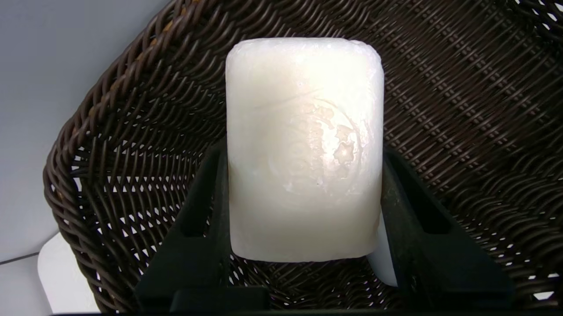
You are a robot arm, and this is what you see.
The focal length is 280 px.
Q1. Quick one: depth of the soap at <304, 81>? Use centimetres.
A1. 10.7 centimetres

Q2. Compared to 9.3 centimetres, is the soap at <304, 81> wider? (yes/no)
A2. no

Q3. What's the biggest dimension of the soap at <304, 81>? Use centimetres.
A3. 8.8 centimetres

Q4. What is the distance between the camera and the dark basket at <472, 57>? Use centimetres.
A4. 17.1 centimetres

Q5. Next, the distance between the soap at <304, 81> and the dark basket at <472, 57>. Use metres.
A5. 0.129 metres

